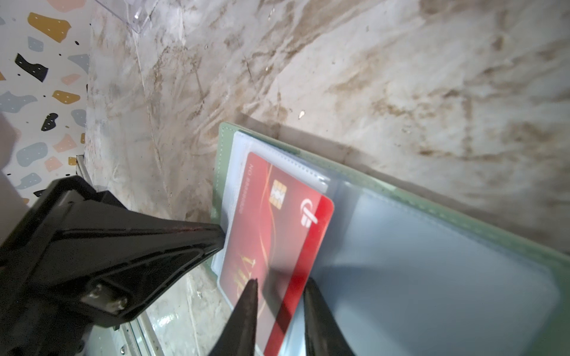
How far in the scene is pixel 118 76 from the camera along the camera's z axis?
27.8 centimetres

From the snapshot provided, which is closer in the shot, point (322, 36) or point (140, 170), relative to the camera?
point (322, 36)

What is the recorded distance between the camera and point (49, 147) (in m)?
0.454

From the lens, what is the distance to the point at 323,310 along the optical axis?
0.072m

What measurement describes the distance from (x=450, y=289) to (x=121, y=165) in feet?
1.162

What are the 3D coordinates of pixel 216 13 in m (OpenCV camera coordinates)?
(-0.046, -0.107, 0.141)

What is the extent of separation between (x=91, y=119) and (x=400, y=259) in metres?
0.537

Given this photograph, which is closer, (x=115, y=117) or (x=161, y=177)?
(x=161, y=177)

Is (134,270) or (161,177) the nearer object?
(134,270)

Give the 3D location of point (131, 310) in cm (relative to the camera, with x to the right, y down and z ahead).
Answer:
(-9.3, 7.9, 12.5)

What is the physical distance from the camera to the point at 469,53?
0.064 metres

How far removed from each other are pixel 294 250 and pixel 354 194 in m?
0.033

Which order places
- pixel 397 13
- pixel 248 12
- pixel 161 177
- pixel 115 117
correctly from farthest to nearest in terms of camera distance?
1. pixel 115 117
2. pixel 161 177
3. pixel 248 12
4. pixel 397 13

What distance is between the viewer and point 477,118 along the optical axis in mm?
63

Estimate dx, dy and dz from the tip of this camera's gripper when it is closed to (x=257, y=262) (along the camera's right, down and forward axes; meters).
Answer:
(-0.011, -0.009, 0.006)

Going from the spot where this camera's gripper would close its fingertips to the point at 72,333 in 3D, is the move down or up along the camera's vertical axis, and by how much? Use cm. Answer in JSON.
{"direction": "down", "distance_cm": 3.0}

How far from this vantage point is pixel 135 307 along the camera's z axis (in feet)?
0.396

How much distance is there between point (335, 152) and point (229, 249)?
0.267 ft

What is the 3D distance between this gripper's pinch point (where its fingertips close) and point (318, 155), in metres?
0.062

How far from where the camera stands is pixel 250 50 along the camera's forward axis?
0.122 metres

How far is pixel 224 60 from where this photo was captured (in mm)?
138

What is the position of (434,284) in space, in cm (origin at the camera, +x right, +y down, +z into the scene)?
(4.9, 3.3, 6.4)

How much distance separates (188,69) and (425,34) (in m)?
0.163

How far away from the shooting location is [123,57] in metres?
0.263

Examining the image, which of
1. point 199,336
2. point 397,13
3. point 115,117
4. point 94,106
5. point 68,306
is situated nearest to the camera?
point 397,13

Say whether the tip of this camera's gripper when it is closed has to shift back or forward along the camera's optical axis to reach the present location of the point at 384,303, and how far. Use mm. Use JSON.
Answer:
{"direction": "back", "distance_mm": 21}

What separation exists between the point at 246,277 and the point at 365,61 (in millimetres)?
113
